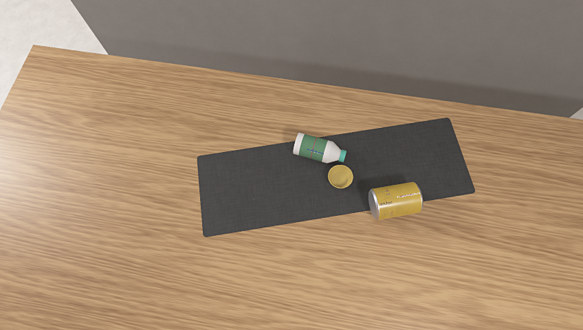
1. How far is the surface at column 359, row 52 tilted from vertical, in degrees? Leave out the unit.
0
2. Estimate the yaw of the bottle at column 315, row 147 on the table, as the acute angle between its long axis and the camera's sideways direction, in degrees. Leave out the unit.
17
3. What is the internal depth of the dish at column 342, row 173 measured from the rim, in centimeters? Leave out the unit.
1.9
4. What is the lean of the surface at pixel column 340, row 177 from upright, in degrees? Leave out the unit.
90
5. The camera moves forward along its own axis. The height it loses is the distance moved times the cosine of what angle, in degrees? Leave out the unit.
22
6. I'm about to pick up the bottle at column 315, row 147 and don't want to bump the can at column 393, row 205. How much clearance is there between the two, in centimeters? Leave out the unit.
9.7
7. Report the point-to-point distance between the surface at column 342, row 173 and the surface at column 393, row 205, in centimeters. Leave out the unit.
16.2
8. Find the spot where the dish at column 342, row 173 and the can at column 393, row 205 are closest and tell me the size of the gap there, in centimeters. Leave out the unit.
4.9
